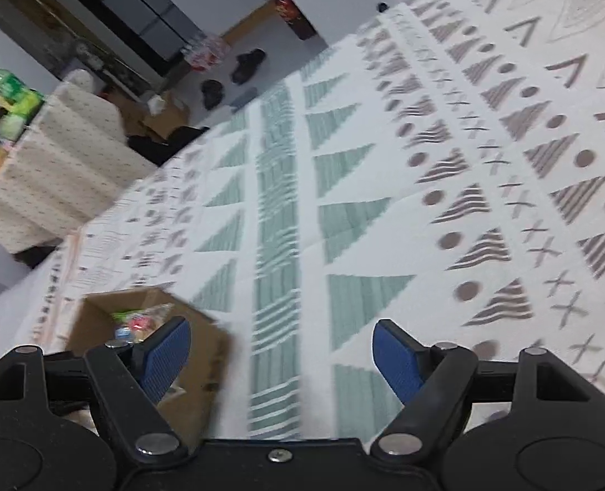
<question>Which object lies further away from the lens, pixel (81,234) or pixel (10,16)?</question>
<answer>Pixel (10,16) is deeper.</answer>
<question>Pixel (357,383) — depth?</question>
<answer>27 centimetres or so.</answer>
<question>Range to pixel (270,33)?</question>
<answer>I'd say 217 centimetres.</answer>
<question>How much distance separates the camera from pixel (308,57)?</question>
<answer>170 centimetres or so.</answer>
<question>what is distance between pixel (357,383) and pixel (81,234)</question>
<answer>roughly 80 centimetres</answer>
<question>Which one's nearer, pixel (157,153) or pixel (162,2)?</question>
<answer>Pixel (157,153) is closer.</answer>
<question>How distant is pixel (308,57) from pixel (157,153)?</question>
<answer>About 78 centimetres apart.</answer>
